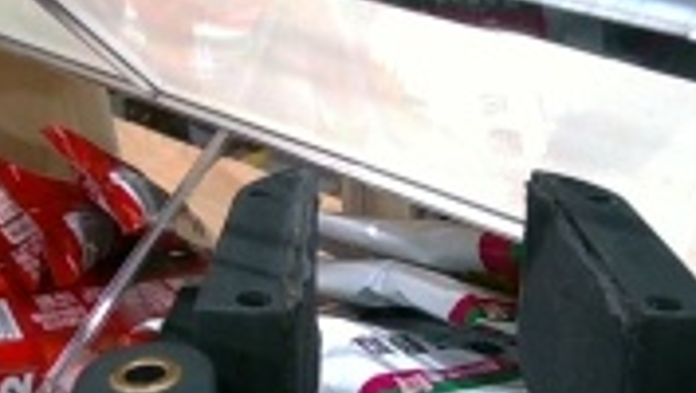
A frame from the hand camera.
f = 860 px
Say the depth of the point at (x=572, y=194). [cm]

9.5 centimetres

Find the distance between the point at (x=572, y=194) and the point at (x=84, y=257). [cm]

12.5 centimetres

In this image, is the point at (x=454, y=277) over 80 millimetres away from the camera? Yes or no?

yes

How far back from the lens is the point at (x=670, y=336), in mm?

72 millimetres

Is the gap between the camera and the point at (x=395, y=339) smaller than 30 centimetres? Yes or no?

yes

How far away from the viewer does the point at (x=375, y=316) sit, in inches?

6.5 inches

